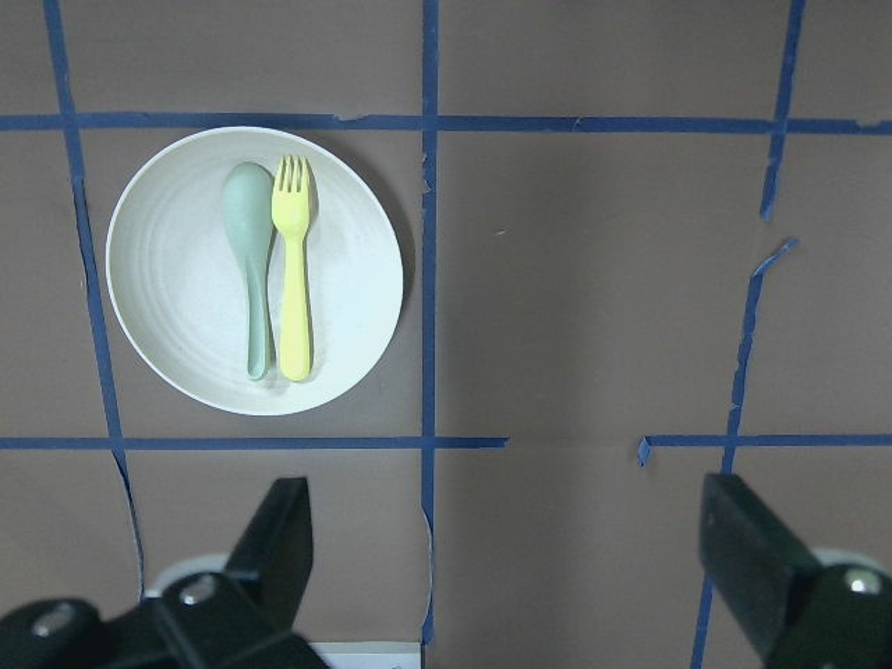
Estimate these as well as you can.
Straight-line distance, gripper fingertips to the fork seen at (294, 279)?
33.0 cm
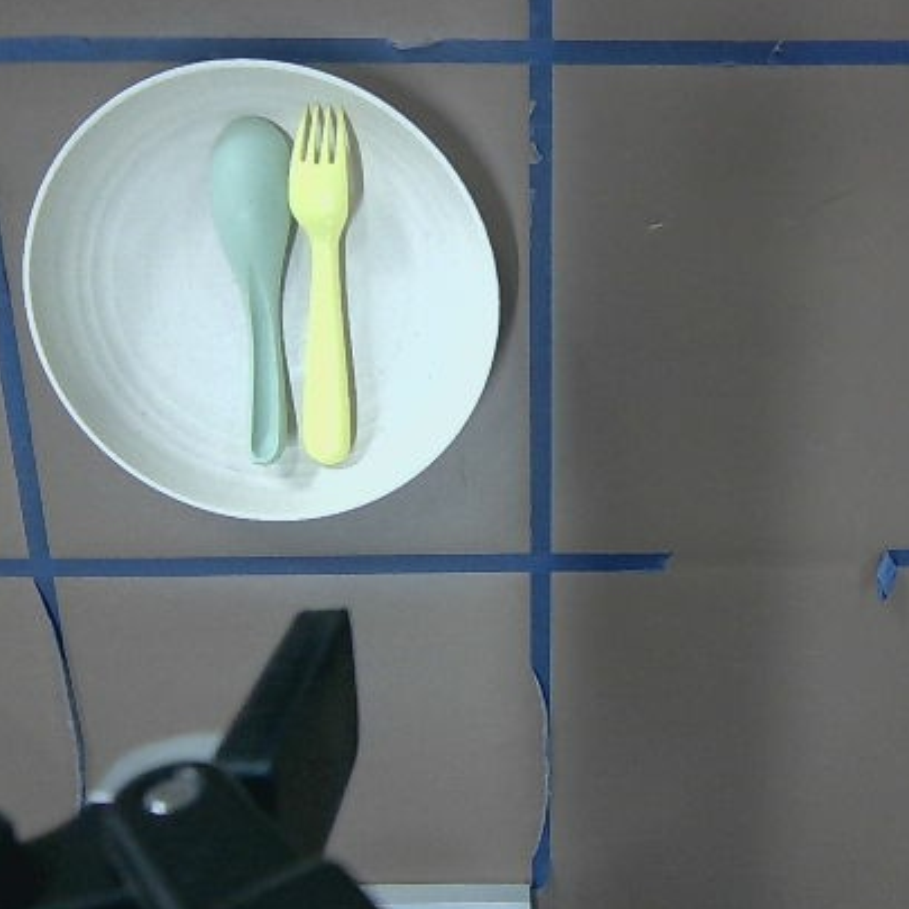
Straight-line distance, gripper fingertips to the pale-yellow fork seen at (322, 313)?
33.4 cm
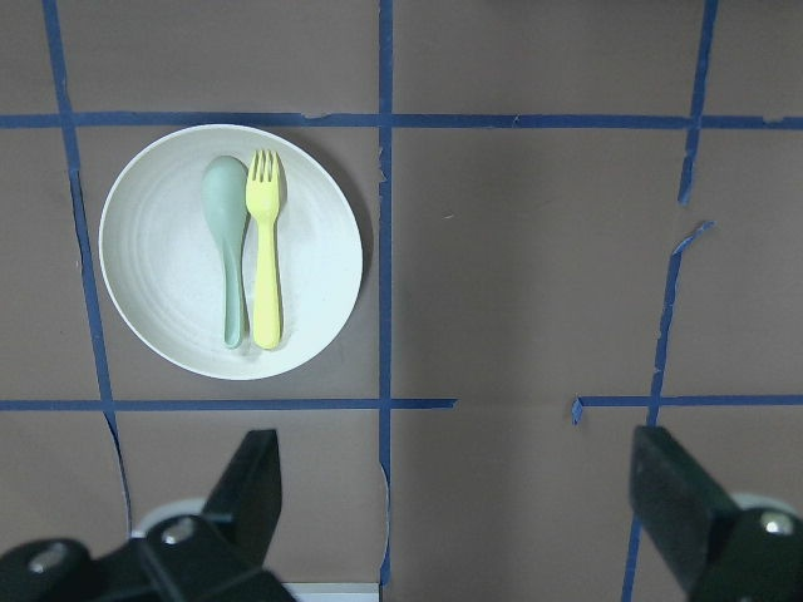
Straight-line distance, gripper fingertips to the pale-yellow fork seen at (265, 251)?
33.5 cm
